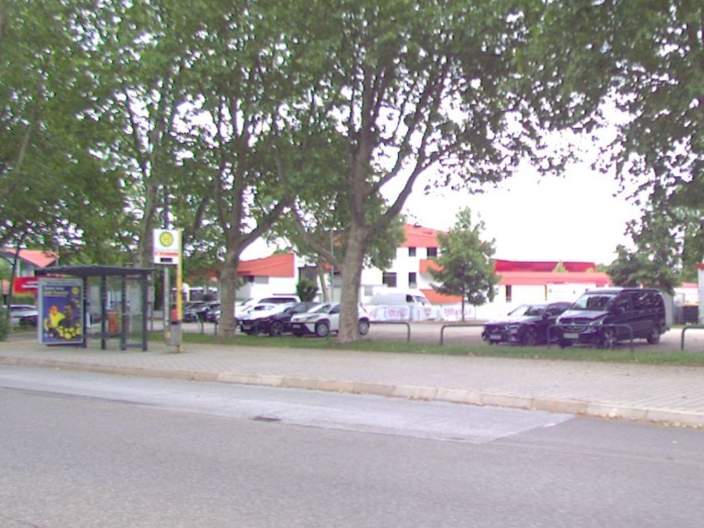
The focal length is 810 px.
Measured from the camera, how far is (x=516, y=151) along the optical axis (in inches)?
1196

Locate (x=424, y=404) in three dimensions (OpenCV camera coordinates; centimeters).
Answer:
(114, 212, 1262)

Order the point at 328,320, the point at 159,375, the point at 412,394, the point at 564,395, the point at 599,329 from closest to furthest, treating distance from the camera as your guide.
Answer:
the point at 564,395, the point at 412,394, the point at 159,375, the point at 599,329, the point at 328,320

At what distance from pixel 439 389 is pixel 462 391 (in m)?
0.50

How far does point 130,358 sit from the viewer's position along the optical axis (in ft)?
70.6

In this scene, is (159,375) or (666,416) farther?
(159,375)

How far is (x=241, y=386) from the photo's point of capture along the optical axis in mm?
15888

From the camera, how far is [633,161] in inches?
763

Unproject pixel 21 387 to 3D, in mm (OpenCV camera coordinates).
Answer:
(-6198, 2321, 16964)

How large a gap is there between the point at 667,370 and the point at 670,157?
201 inches

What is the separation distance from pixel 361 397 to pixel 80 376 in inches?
315

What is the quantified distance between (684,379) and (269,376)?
8.04m

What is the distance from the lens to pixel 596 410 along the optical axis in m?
11.2

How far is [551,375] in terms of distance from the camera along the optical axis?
14306 millimetres

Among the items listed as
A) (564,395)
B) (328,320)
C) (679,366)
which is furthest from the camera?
(328,320)

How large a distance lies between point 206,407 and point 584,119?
12456 mm

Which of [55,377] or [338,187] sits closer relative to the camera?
[55,377]

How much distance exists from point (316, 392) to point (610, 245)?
31797mm

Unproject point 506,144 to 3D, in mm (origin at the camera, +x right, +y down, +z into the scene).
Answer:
(6157, -4641, 31804)

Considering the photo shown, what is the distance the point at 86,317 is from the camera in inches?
1096

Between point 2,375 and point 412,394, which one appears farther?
point 2,375

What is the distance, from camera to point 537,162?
28168mm

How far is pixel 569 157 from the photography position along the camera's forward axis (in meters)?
28.9
